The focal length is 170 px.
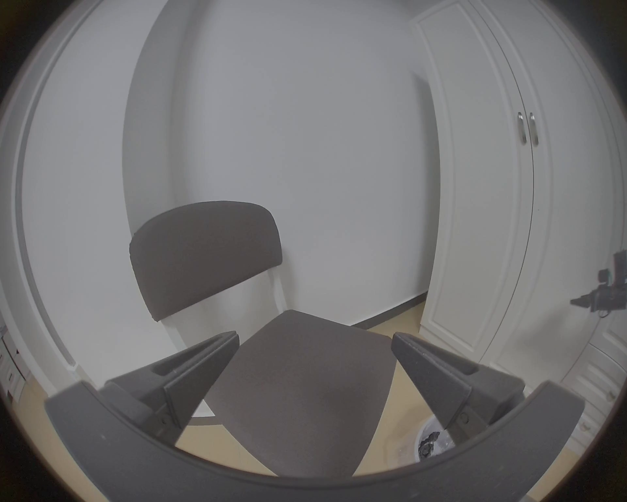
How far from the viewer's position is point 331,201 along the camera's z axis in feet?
2.226

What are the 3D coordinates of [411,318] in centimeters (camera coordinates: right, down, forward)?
(67.0, 45.7, 101.4)

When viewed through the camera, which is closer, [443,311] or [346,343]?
[346,343]

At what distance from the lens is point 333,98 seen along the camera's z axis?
0.552 meters

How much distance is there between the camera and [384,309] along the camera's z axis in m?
0.989

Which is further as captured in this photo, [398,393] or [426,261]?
[426,261]

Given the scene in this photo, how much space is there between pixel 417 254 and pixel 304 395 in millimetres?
1014

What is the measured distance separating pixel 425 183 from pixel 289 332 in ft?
3.406

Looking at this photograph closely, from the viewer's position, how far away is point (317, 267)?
0.736 meters

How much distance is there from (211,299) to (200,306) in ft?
0.172

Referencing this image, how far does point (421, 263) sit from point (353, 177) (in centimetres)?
75.2

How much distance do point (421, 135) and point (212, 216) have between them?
1.107m

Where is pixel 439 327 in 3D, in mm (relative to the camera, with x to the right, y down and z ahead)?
(666, 401, 721)

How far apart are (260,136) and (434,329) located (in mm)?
1222

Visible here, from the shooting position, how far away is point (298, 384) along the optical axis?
29.2 cm

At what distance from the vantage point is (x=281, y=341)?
1.366ft

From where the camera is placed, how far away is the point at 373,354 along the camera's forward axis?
1.142ft

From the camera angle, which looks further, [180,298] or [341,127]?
[341,127]

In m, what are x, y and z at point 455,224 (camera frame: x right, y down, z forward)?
(0.612, -0.120, 0.588)

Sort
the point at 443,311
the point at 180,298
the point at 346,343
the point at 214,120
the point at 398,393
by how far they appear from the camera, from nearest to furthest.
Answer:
the point at 180,298
the point at 346,343
the point at 214,120
the point at 398,393
the point at 443,311

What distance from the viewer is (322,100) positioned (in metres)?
0.541

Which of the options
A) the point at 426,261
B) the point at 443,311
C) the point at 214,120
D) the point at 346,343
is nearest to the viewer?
the point at 346,343

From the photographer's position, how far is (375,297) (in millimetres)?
925
